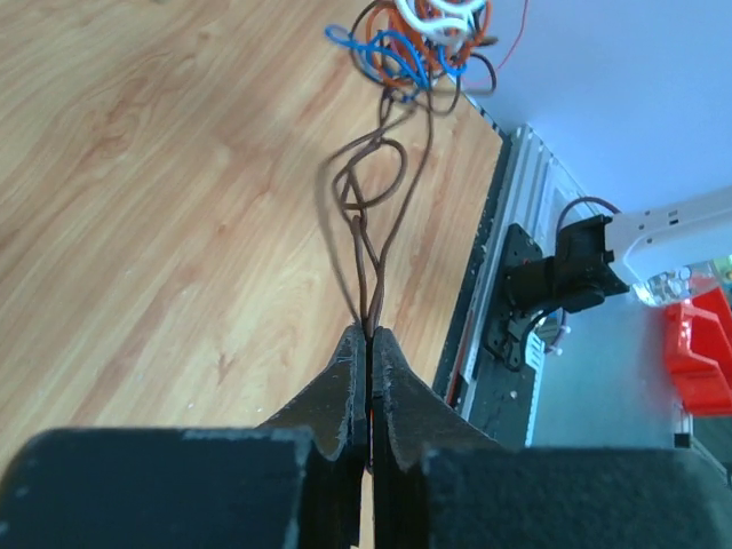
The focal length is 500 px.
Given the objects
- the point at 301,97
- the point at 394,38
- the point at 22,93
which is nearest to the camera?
the point at 22,93

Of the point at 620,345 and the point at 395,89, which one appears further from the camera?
the point at 620,345

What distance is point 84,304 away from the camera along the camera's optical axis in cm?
32.6

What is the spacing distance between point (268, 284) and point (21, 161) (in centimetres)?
19.0

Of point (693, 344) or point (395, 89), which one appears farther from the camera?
point (693, 344)

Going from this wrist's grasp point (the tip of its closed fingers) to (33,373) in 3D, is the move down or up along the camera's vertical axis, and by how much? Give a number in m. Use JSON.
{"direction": "down", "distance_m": 0.041}

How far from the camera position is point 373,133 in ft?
1.816

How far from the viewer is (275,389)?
397 mm

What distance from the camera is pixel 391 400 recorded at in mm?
89

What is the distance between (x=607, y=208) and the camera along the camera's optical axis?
875 millimetres

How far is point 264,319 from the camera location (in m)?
0.407

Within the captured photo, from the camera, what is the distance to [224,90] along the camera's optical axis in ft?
1.451

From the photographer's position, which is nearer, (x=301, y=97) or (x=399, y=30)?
(x=301, y=97)

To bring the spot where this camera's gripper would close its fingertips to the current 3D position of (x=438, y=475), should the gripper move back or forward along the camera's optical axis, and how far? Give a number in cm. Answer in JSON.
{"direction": "back", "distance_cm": 11.3}

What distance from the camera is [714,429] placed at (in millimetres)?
2894

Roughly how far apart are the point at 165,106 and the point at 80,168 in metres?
0.090

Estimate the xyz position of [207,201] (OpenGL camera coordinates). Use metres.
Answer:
(-0.128, 0.059, -0.403)

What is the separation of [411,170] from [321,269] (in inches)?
7.51

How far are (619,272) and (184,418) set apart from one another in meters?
0.430

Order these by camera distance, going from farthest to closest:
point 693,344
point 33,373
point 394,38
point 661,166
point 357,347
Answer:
point 693,344 > point 661,166 > point 394,38 > point 33,373 > point 357,347

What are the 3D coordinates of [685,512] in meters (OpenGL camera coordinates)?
(0.020, -0.015, -0.031)

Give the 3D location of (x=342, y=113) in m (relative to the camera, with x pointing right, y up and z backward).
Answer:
(-0.025, 0.172, -0.531)

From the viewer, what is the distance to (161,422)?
1.105 feet

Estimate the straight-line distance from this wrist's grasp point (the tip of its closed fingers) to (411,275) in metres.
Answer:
0.386

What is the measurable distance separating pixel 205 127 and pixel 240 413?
0.779ft

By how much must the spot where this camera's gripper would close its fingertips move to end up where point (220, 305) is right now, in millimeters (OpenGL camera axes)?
(-114, -6, -236)

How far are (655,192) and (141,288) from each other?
2.664ft
